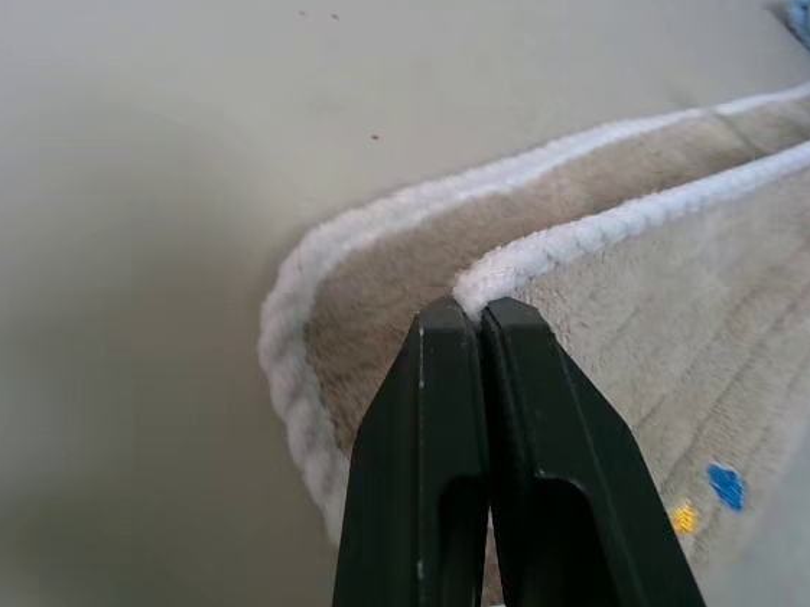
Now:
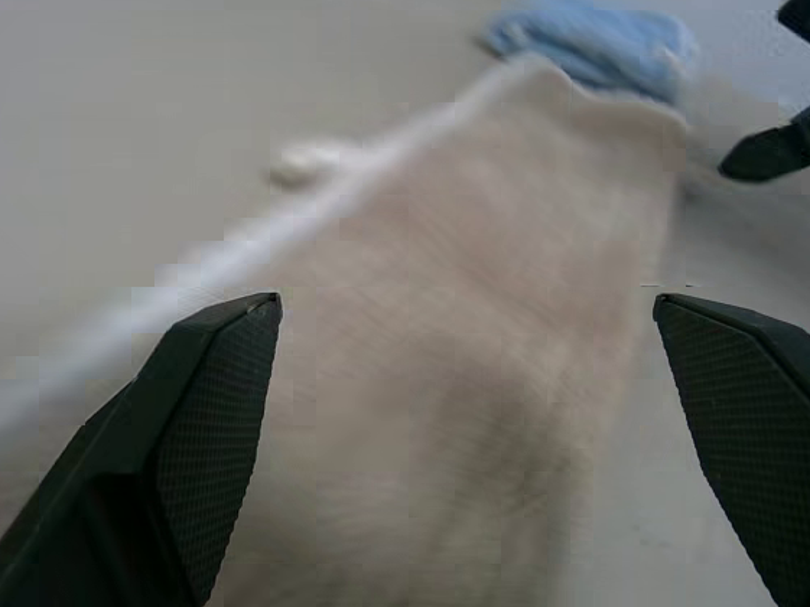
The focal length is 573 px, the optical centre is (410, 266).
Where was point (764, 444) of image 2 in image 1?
on the gripper
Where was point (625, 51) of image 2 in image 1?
out of view
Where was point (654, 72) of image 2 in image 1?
out of view
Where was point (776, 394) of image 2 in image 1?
on the gripper
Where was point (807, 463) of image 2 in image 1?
on the gripper
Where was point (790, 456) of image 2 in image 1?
on the gripper
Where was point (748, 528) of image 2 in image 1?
on the gripper
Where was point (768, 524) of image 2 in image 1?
on the gripper
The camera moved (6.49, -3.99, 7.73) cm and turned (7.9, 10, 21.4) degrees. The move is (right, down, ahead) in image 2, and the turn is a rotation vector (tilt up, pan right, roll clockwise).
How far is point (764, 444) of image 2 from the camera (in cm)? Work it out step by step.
Same point in image 1: it moves with the camera, so can't triangulate
Estimated depth: about 7.2 cm
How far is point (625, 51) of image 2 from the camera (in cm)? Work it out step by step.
Same point in image 1: out of view, so can't triangulate
Estimated depth: about 42.5 cm
